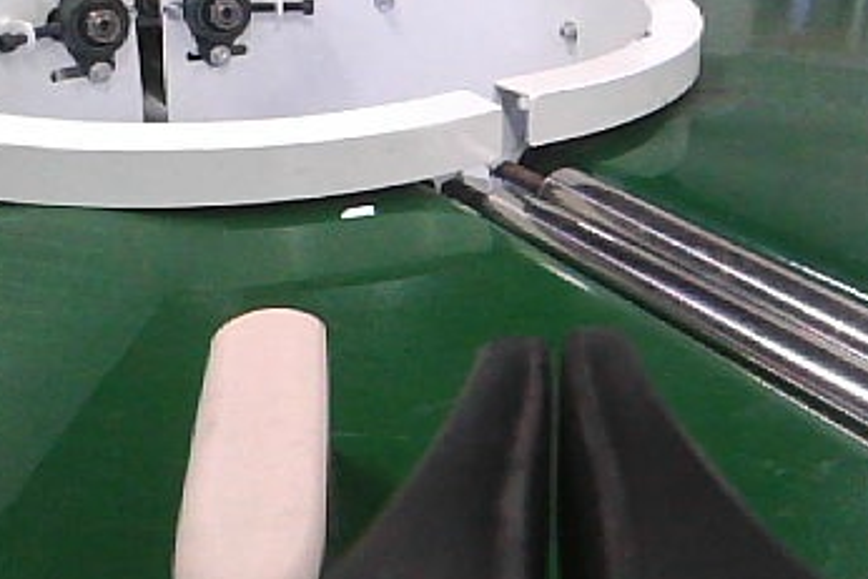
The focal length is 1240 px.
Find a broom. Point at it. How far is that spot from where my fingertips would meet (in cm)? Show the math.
Where the fingertips would meet: at (548, 422), depth ≈ 12.0 cm
Broom: at (257, 485), depth ≈ 32.7 cm
Forward = object depth − fingertip depth = 32.7 − 12.0 = 20.7 cm
Right of the fingertips ≈ -7.7 cm
Down from the fingertips ≈ 6.8 cm
Total distance = √(forward² + right² + down²) = √(20.7² + (-7.7)² + 6.8²) = 23.1 cm
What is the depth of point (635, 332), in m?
0.532
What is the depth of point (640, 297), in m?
0.569
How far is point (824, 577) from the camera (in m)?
0.387
